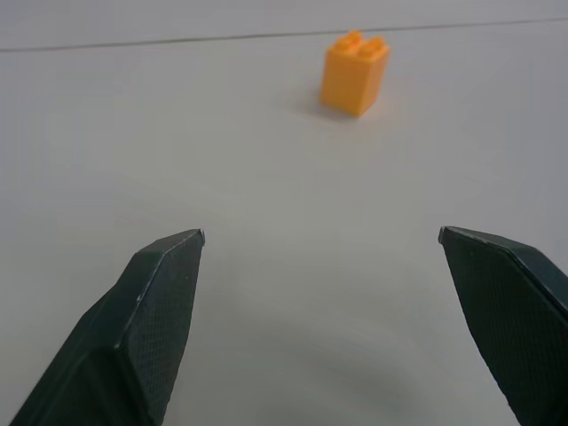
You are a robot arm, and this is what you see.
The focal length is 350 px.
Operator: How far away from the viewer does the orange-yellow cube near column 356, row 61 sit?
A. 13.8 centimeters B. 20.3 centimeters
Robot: B
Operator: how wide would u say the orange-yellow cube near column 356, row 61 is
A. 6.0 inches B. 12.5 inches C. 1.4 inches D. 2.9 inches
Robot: C
